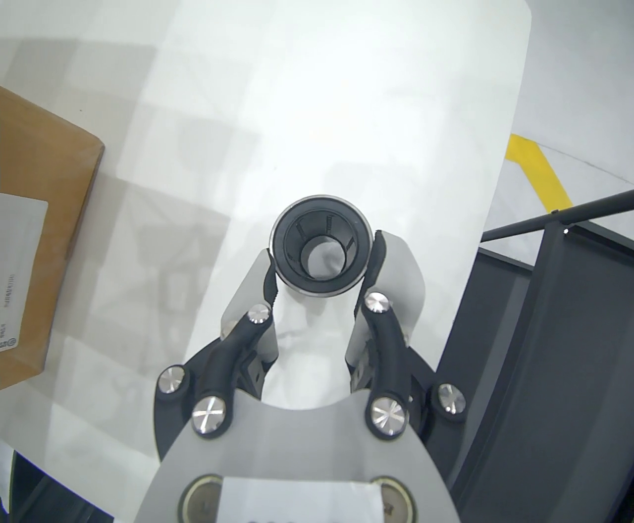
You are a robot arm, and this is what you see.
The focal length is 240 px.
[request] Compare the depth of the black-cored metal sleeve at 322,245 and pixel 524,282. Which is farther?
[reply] pixel 524,282
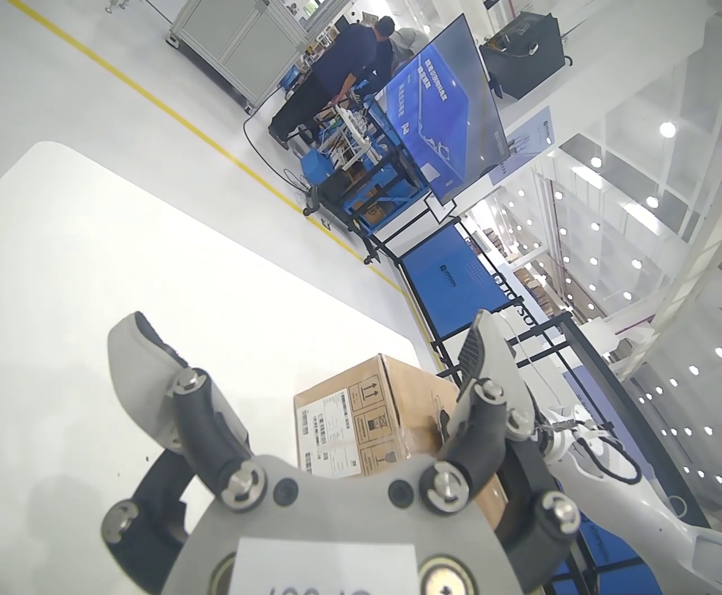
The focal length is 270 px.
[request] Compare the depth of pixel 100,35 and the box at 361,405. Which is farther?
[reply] pixel 100,35
